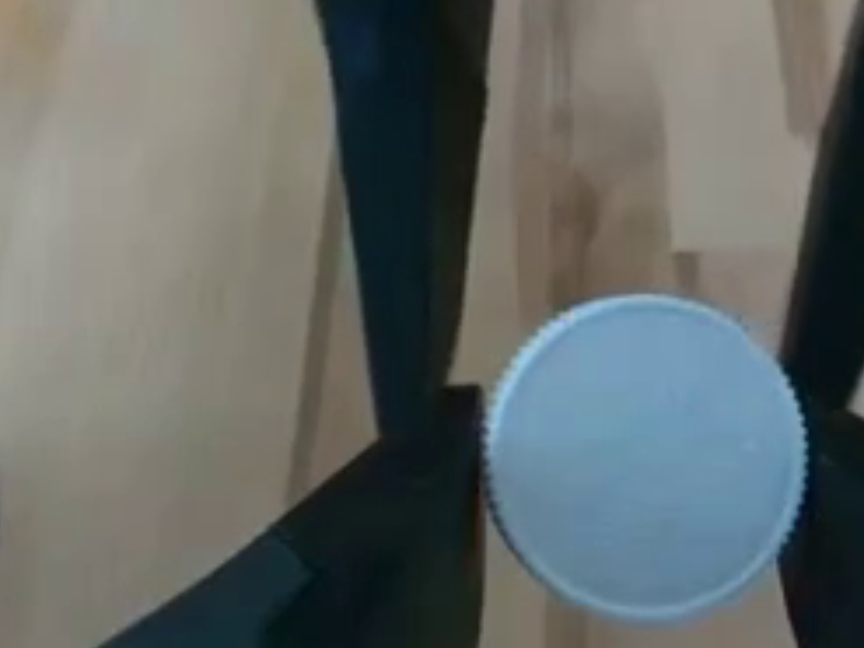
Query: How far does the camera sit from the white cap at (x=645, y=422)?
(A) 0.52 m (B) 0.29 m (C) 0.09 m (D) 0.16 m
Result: C
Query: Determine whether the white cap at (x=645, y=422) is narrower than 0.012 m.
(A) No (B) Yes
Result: A
